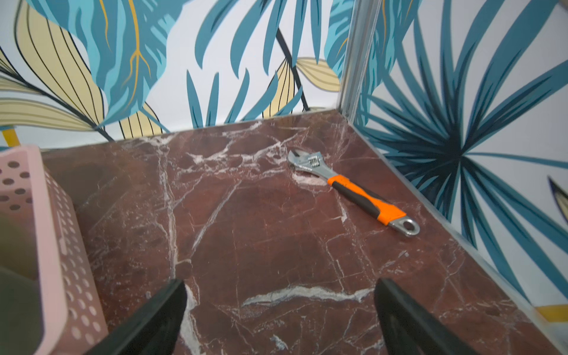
Q: Can you confirm the jaws are lined up with the orange-handled wrench near (350, 189) to within 5.1 cm? (yes/no)
A: No.
